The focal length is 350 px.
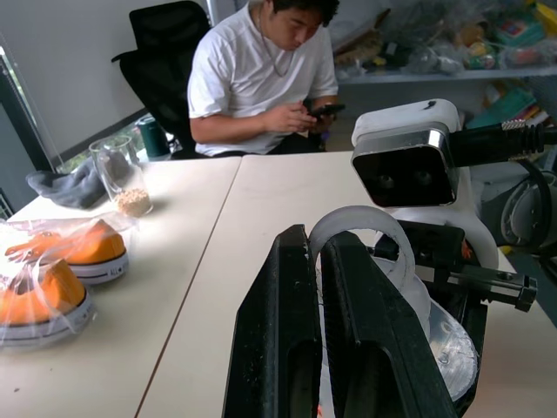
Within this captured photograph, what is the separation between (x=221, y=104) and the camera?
1039 millimetres

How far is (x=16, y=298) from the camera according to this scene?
0.33m

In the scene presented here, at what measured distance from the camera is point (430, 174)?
148 millimetres

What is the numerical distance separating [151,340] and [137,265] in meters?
0.13

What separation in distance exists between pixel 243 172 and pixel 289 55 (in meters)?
0.56

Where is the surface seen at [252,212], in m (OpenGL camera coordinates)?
(-0.042, -0.003, -0.544)

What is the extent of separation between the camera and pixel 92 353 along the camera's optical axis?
0.34 m

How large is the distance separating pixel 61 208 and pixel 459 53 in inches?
59.48

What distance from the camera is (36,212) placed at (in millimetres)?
594

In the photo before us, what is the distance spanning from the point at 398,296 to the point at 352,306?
1.1cm

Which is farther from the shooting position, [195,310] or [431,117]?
[195,310]

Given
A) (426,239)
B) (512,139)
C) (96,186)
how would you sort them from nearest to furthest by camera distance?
(512,139)
(426,239)
(96,186)

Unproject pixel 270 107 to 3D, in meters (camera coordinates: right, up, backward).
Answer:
(-0.030, 0.325, -1.080)

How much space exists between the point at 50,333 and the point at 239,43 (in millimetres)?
898

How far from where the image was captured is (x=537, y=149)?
0.14m

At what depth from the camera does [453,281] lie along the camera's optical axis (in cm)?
15.3

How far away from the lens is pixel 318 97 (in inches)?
46.52

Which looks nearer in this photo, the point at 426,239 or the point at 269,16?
the point at 426,239

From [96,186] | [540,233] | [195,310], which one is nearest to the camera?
[540,233]

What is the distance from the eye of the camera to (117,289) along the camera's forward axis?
1.359ft

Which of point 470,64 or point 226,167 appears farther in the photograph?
point 470,64

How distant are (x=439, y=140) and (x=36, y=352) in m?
0.41

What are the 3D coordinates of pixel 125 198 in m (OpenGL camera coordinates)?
(-0.244, 0.019, -0.541)
